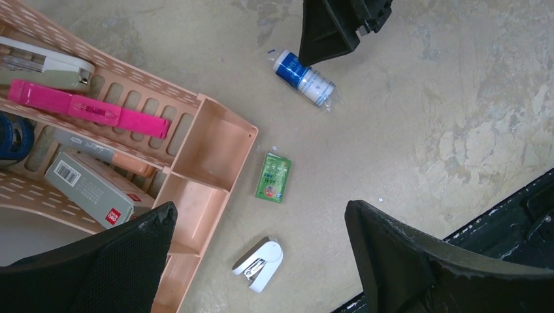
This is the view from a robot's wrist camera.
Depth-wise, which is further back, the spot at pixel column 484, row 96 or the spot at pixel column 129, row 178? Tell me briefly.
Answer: That would be the spot at pixel column 484, row 96.
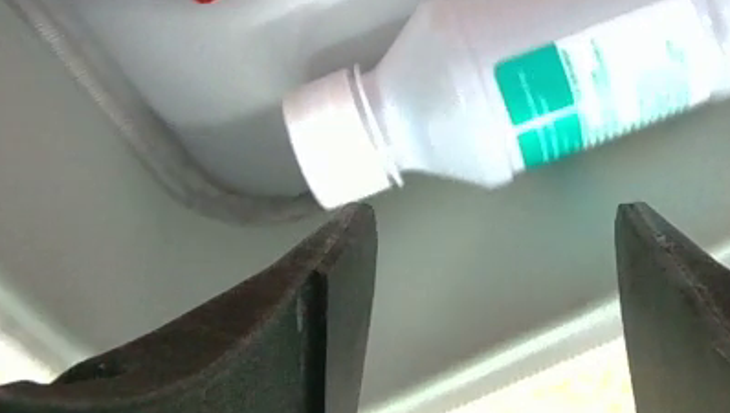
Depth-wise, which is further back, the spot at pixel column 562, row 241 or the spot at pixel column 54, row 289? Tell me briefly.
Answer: That would be the spot at pixel column 562, row 241.
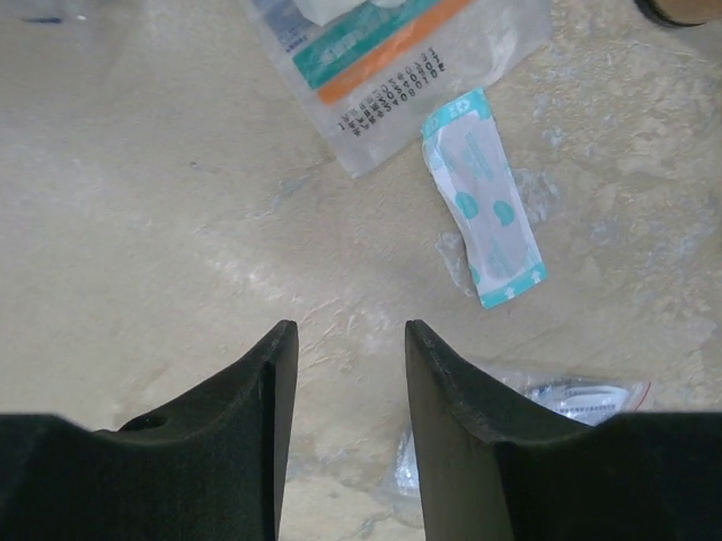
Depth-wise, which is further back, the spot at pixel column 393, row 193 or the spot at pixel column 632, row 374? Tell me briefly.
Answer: That would be the spot at pixel column 632, row 374.
